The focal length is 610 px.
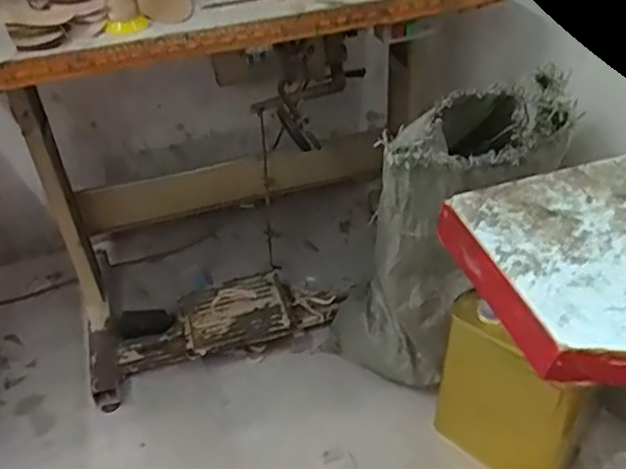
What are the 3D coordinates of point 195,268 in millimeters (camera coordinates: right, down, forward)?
(-286, 83, 1488)

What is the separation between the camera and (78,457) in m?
1.161

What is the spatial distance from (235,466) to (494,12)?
98.0cm

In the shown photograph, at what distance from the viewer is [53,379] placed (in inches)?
51.99

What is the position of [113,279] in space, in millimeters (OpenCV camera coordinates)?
(-499, 112, 1532)

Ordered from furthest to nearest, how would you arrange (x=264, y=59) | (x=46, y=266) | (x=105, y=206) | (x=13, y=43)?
(x=46, y=266), (x=105, y=206), (x=264, y=59), (x=13, y=43)

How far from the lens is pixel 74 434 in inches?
47.50

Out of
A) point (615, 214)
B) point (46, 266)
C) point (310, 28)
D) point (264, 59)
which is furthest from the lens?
point (46, 266)

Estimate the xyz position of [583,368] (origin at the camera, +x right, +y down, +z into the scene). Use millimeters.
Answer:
(179, 89, 405)

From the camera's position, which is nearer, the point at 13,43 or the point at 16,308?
the point at 13,43

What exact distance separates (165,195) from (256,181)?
216 millimetres

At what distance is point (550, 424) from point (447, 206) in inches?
22.53

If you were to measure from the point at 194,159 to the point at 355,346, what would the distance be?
698mm

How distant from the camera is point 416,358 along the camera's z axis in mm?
1177

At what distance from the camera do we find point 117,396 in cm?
125.3

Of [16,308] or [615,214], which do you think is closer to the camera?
[615,214]

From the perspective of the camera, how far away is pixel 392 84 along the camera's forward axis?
1366mm

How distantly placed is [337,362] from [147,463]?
425mm

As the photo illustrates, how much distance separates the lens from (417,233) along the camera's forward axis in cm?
90.3

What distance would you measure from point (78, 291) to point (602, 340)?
1.323 meters

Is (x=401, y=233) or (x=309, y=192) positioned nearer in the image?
(x=401, y=233)

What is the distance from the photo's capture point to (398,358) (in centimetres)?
120.1

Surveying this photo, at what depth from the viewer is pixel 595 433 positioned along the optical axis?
1102 millimetres
